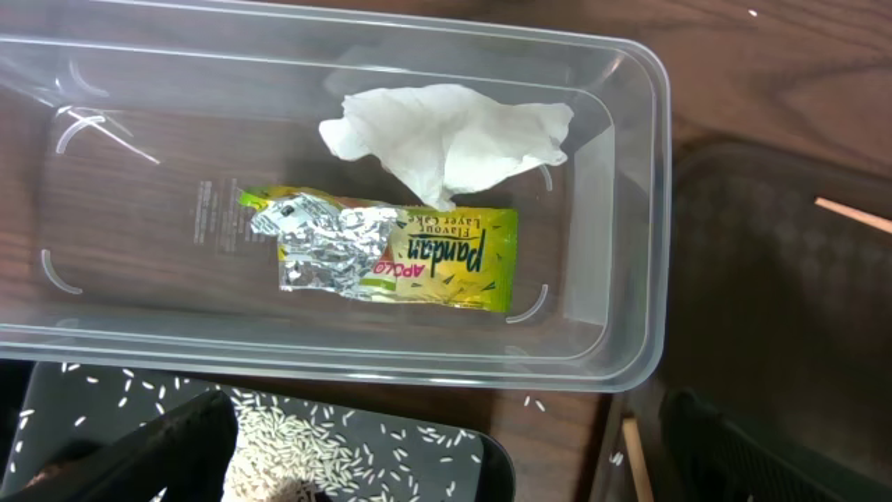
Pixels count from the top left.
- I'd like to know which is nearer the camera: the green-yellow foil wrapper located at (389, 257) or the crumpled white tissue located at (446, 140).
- the crumpled white tissue
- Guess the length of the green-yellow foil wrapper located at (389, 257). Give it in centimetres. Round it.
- 12 cm
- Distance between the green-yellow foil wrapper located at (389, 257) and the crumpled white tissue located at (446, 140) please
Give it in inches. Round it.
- 3 in
